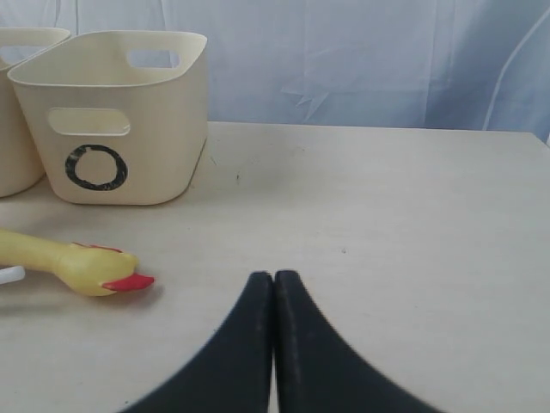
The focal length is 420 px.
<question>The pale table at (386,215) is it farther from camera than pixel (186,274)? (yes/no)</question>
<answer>Yes.</answer>
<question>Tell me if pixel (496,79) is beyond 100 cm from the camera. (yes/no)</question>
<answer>No.</answer>
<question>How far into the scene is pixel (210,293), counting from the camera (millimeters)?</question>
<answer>I'd say 373 mm.</answer>
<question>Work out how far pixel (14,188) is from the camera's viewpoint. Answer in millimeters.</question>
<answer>Somewhere near 504 mm.</answer>
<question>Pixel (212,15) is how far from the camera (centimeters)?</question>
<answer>Roughly 72.5 cm.</answer>
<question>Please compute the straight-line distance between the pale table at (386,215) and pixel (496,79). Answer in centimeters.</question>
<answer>46.5 cm or so.</answer>
